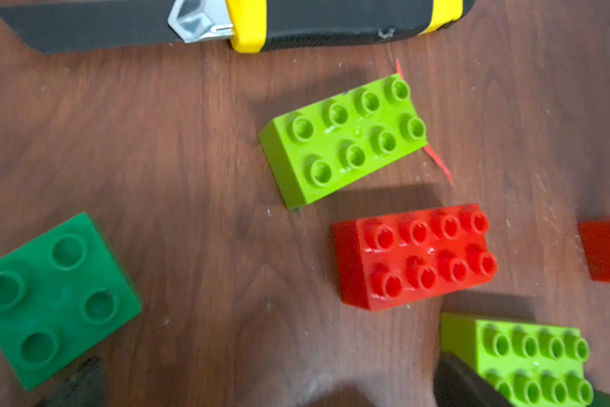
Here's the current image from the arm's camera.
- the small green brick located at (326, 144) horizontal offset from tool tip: 2 centimeters right
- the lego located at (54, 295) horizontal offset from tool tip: 6 centimeters left
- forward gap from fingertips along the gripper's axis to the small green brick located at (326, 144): 5 centimeters
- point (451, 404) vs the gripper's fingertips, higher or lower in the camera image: lower
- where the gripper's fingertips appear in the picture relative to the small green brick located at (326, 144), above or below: below
